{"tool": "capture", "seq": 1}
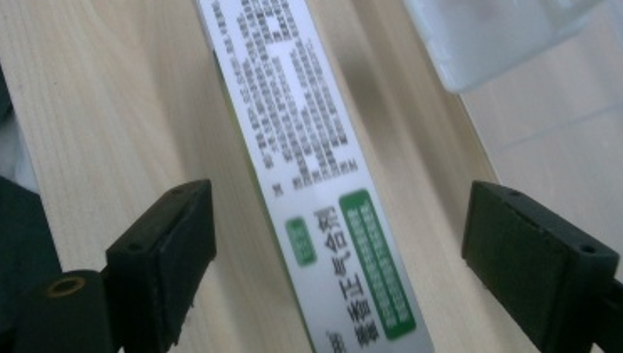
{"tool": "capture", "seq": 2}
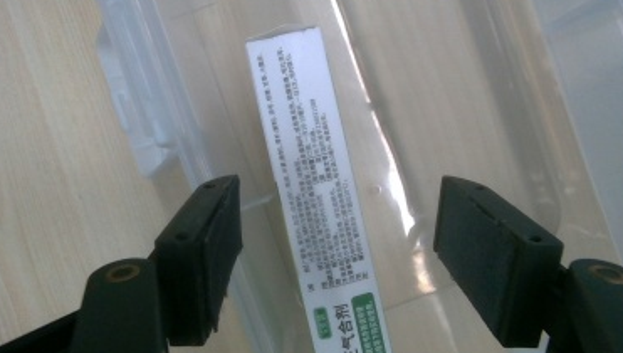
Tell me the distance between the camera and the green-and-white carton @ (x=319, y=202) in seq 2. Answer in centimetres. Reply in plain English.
It's 13.1 cm away.
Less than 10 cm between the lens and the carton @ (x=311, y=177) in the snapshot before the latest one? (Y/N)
Y
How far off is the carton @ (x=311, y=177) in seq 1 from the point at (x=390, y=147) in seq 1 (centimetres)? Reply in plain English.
The distance is about 11.7 cm.
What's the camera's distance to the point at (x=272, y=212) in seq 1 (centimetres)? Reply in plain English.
Depth: 8.4 cm.
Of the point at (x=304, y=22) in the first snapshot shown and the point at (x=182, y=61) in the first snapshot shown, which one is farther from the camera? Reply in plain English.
Looks like the point at (x=182, y=61) in the first snapshot shown.
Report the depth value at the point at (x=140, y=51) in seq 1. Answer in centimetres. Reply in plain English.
About 18.4 cm from the camera.
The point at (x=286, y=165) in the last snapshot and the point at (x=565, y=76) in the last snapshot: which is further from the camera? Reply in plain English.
The point at (x=565, y=76) in the last snapshot is more distant.
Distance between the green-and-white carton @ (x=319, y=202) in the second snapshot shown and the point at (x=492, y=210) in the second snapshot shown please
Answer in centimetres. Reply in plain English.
~6.1 cm
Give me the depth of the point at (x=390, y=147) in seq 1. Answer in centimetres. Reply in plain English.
Estimated at 19.3 cm.
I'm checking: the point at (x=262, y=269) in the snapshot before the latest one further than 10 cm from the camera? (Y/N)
Y
